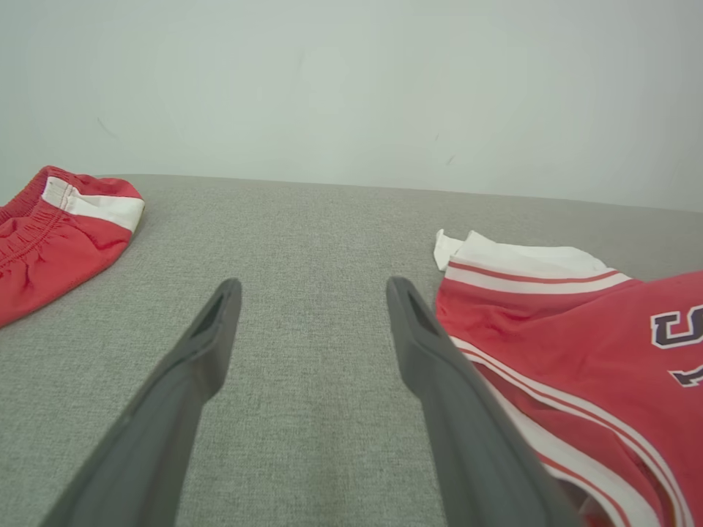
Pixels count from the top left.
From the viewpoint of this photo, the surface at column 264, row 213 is 0.36 m away.
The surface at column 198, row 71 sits 0.55 m from the camera.
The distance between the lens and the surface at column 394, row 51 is 0.57 m.
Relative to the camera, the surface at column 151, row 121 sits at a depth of 0.58 m.
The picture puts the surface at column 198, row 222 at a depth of 0.33 m.
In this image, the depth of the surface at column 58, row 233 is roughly 0.25 m.
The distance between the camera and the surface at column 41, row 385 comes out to 0.18 m.
